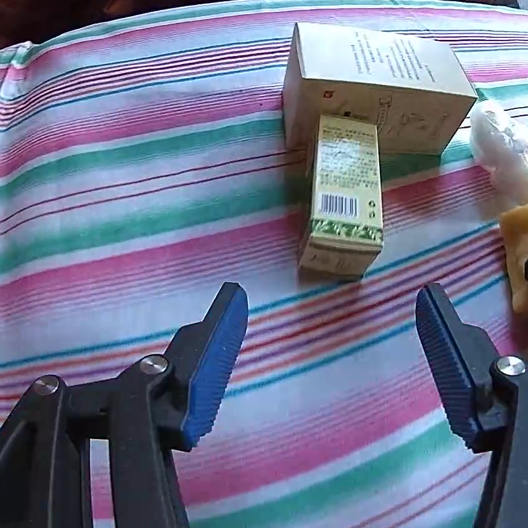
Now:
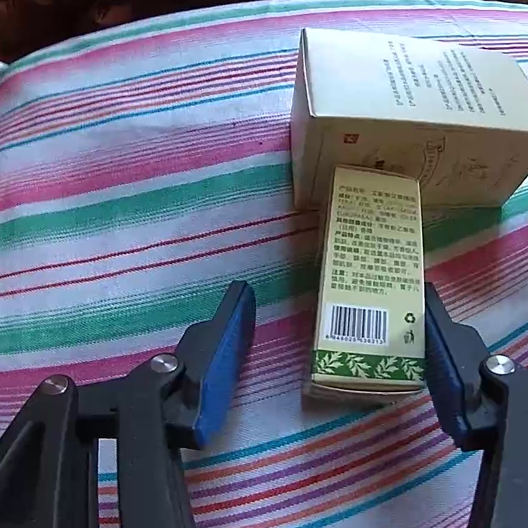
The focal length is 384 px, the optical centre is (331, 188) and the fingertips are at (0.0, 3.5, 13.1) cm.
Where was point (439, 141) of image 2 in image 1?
[387, 99]
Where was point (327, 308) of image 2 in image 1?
[318, 195]
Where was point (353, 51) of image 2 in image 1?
[330, 39]
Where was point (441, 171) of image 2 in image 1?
[390, 121]
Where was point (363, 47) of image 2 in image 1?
[337, 36]
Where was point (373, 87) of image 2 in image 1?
[344, 61]
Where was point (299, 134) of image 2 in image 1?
[291, 94]
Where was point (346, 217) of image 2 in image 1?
[328, 144]
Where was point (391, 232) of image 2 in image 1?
[358, 154]
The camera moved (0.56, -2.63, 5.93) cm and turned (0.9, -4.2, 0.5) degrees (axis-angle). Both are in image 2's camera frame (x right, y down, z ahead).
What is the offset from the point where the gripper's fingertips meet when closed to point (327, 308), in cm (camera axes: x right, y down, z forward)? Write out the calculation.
Same point in image 1: (318, 195)
Lens distortion: small
With the camera's turn undone = (318, 195) rotated by (-0.9, 4.2, -0.5) degrees = (346, 201)
Parallax in y = 201 - 308 = -107 px
Pixels from centre = 201 - 188 = 13 px
Depth = (focal length · move down - pixels from centre · move ahead) / parallax = (384 · (-2.63) - 13 · 5.93) / (-107) = (-1009.92 - 77.09) / (-107) = -1087.01 / (-107) = 10.2 cm
Right of the camera = (x - centre x) · depth / focal length = (327 - 331) · 10.2 / 384 = -0.1 cm
Down from the camera = (y - centre y) · depth / focal length = (308 - 188) · 10.2 / 384 = 3.2 cm
From the fingertips = (right, down, depth) - fingertips = (-0.1, 3.2, 10.2) - (0.0, 3.5, 13.1) = (-0.1, -0.3, -2.9) cm
Between the fingers? maybe
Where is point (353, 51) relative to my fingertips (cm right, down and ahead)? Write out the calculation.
Same point in image 1: (330, 39)
Lens distortion: small
With the camera's turn undone = (330, 39) rotated by (-0.9, 4.2, -0.5) degrees = (357, 45)
Parallax in y = 45 - 51 = -6 px, too small to triangulate
Depth ≈ 13.0 cm
Right of the camera ≈ 0.8 cm
Down from the camera ≈ -4.8 cm
From the fingertips = (right, down, depth) - fingertips = (0.8, -4.8, 13.0) - (0.0, 3.5, 13.1) = (0.8, -8.3, -0.1) cm
Between the fingers? no
